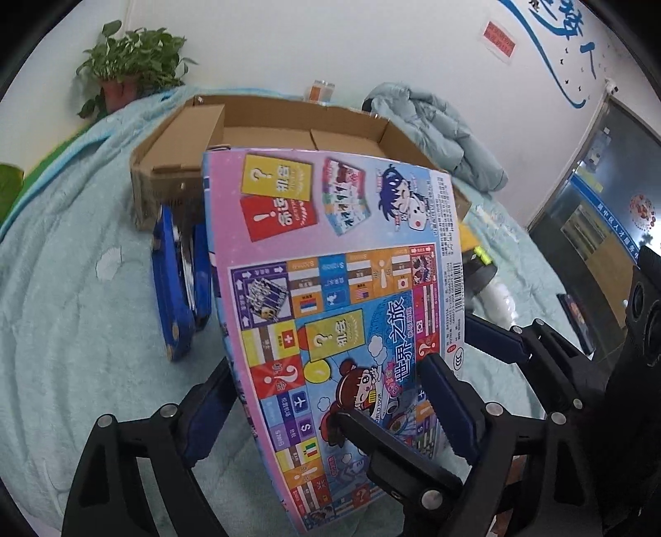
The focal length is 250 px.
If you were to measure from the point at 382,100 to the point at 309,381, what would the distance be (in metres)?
0.752

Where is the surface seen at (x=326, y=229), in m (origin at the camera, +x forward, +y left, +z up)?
(0.094, 0.002, 0.021)

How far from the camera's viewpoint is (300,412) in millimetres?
89

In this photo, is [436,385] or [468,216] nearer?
[436,385]

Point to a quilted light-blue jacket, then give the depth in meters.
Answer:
(446, 124), 0.556 meters

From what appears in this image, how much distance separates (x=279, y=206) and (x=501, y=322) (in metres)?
0.308

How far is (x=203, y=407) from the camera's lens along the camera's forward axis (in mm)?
77

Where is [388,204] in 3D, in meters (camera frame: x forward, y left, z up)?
(0.108, -0.026, 0.037)

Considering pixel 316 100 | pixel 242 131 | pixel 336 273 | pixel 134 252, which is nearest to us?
pixel 336 273

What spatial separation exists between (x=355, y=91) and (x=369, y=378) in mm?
1134

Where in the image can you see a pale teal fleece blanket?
[62, 314]

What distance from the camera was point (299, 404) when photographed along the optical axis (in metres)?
0.089

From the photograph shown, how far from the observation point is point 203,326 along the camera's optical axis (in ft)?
0.604

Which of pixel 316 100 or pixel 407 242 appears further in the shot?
pixel 316 100

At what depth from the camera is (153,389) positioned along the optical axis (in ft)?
0.458

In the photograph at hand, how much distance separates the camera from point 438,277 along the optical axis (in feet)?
0.408

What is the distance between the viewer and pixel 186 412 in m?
0.071

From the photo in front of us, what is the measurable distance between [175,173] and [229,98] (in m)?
0.336

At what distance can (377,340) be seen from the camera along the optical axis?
0.106m
